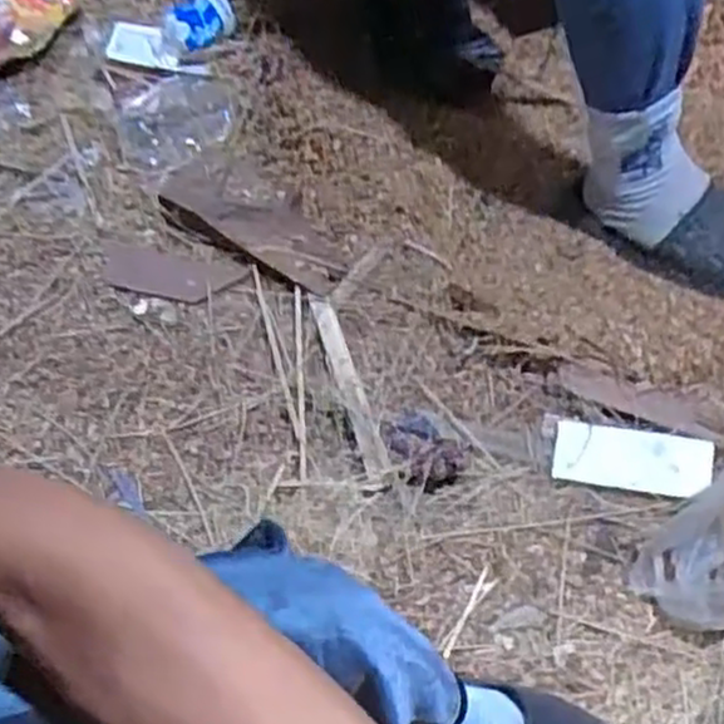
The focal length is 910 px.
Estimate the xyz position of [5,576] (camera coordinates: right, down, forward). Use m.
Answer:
(-0.119, 0.071, 0.292)

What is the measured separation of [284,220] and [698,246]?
46.9cm

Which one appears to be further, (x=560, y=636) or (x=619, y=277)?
(x=619, y=277)

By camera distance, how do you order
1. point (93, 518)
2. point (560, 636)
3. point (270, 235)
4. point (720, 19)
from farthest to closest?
point (720, 19) → point (270, 235) → point (560, 636) → point (93, 518)

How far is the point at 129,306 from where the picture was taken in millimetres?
993

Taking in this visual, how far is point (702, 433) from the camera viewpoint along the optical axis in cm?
94.6

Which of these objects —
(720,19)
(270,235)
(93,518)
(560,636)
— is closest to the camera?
(93,518)

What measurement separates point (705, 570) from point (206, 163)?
27.13 inches

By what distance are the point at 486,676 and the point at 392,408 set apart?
0.966 ft

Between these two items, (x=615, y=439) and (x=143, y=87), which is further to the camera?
(x=143, y=87)

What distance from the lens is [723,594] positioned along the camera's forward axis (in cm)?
80.3

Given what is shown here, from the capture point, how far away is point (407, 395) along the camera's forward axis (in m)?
0.972

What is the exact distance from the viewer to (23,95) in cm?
110.4

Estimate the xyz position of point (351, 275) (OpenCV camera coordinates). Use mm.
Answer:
(-12, -94, 1036)

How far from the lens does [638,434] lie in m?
0.952

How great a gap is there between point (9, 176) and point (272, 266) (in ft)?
1.020

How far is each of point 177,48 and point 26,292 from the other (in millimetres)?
366

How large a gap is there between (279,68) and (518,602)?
0.693m

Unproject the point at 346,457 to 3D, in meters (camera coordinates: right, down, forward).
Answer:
(-0.015, 0.098, 0.914)

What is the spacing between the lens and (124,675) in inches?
11.15

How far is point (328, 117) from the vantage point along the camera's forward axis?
113.5cm

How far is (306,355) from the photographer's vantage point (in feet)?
3.233
